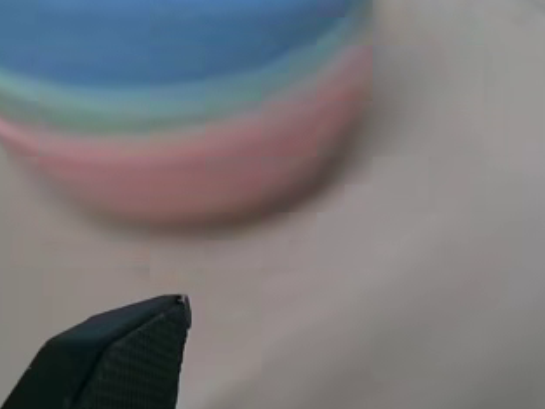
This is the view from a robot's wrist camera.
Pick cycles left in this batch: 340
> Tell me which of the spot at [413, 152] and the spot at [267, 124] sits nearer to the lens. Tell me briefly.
The spot at [267, 124] is nearer.
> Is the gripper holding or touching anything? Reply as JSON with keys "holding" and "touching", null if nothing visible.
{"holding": null, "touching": null}
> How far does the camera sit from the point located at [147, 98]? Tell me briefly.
Depth: 0.185 m.
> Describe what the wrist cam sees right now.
A rounded object with blue, green and pink bands, possibly a bowl or stacked bowls, is cut off by the top edge of the frame. Below it, a dark gripper finger with a textured face pokes in at the lower left. The rest is a plain pale greyish surface.
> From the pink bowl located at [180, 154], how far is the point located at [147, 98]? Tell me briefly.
Roughly 0.022 m.
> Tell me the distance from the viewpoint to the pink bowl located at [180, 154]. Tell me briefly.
The depth is 0.201 m.
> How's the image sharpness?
Blurry, soft overall
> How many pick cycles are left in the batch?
340 pick cycles
